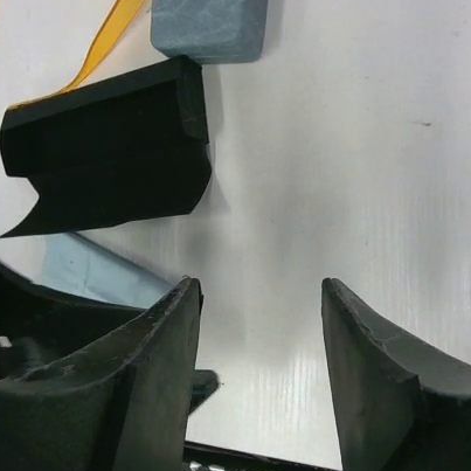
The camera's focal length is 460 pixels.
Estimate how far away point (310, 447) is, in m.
0.284
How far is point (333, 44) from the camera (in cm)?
27.0
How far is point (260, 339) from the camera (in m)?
0.294
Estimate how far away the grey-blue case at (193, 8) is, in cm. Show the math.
Real size ≈ 6.9 cm
Endpoints: (152, 8), (265, 8)
Size in pixels = 265 − 152 = 113 px
Depth = focal length × real size ÷ size in pixels = 460 × 6.9 ÷ 113 = 28.1 cm
